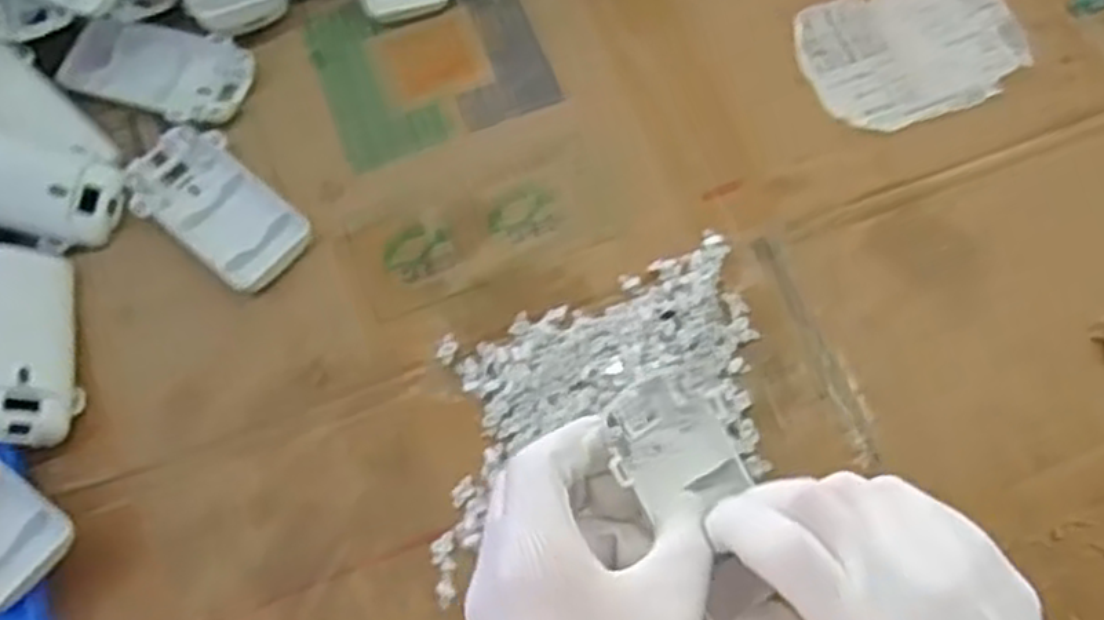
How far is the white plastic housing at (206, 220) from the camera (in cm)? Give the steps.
Opposite edges: (152, 148), (282, 275)
True size: about 8.9 cm
Apparent size = sqrt((282 - 152)^2 + (275 - 148)^2) = 182 px
Focal length: about 1040 px
Depth = focal length * true size / apparent size = 1040 * 8.9 / 182 = 50.9 cm
